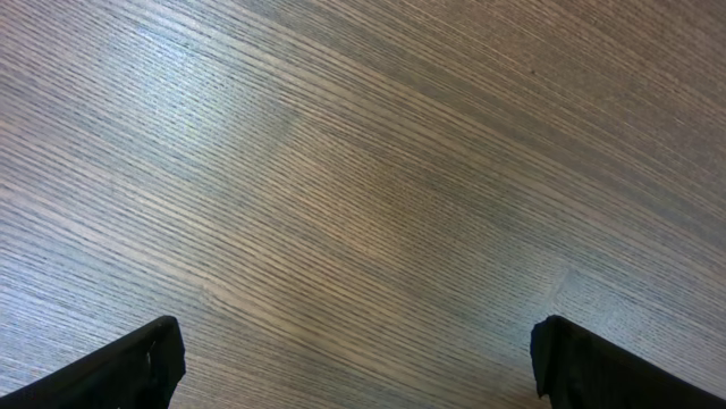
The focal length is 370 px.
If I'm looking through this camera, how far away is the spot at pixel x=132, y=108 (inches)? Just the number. 6.3
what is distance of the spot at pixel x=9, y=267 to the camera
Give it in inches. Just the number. 6.4
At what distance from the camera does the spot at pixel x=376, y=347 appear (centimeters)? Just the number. 18.8
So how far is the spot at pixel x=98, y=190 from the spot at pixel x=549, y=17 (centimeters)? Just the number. 22.7
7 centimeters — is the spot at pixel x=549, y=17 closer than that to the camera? Nope
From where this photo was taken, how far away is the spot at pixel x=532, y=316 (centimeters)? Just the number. 19.7
